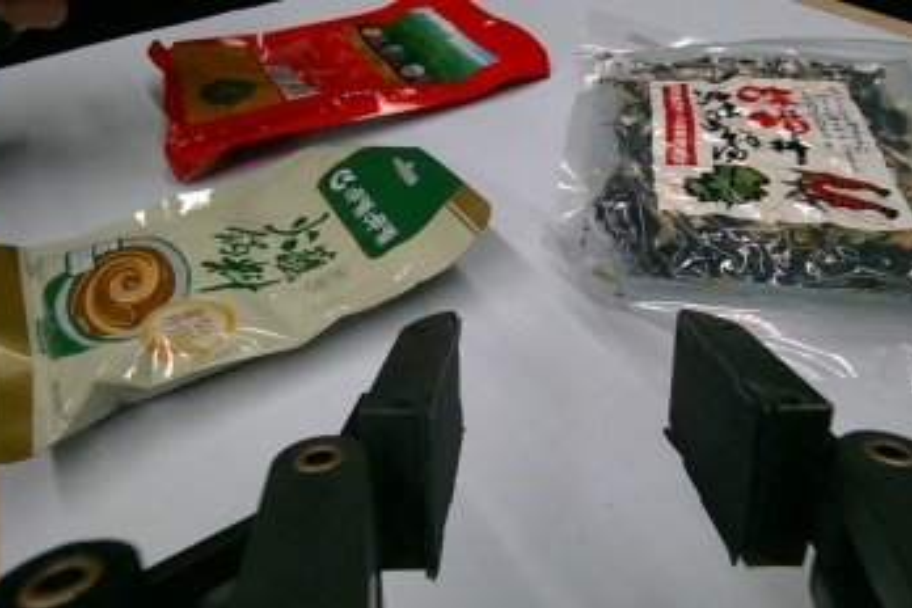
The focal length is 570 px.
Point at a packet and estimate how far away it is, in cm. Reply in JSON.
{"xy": [423, 53], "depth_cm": 36.2}
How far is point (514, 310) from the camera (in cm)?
21.8
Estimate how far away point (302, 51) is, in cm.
36.2
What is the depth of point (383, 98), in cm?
31.1
